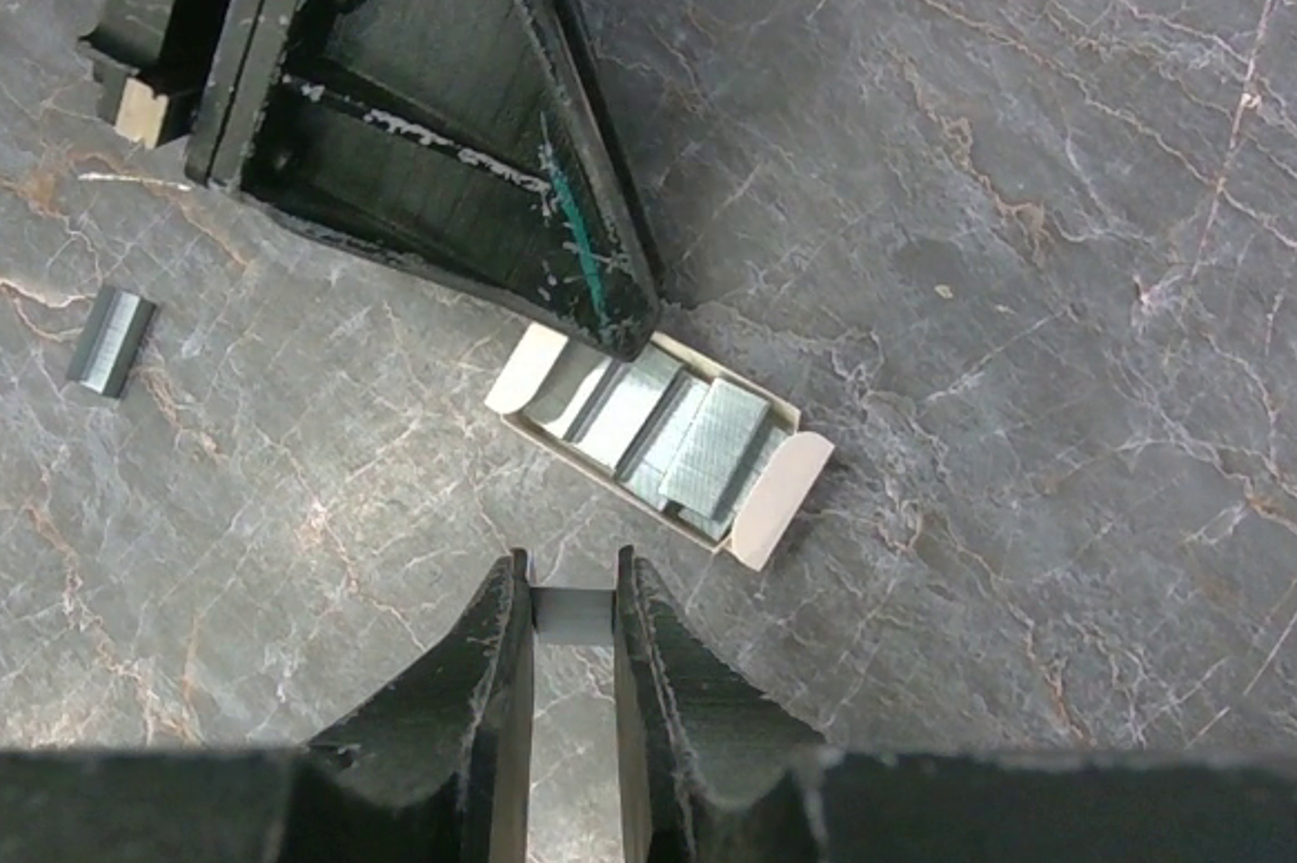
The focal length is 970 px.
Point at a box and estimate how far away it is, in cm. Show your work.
Location: (568, 397)
Edges: (522, 344), (799, 506)
Size in the image = sqrt((799 - 522)**2 + (506 - 344)**2) = 321 px
Physical size ~ 6.5 cm
Distance = focal length * physical size / size in the image = 970 * 6.5 / 321 = 19.6 cm
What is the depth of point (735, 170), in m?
0.211
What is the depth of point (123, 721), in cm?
23.2
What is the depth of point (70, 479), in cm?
24.2
